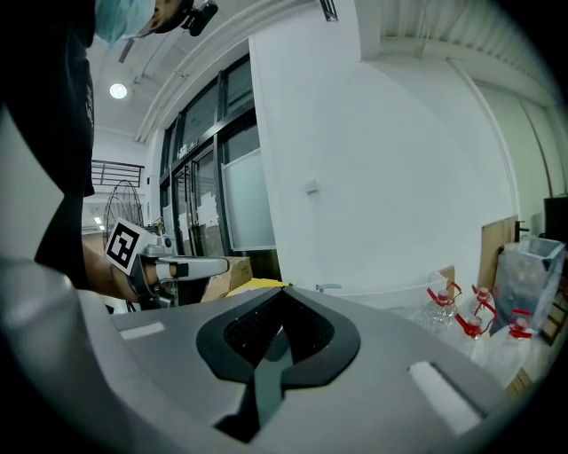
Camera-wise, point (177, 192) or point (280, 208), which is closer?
point (280, 208)

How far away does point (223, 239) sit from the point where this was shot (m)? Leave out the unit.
1.703

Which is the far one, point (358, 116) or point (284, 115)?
point (284, 115)

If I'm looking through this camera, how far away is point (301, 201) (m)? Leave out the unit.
0.988

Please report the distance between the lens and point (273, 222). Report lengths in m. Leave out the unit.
1.086

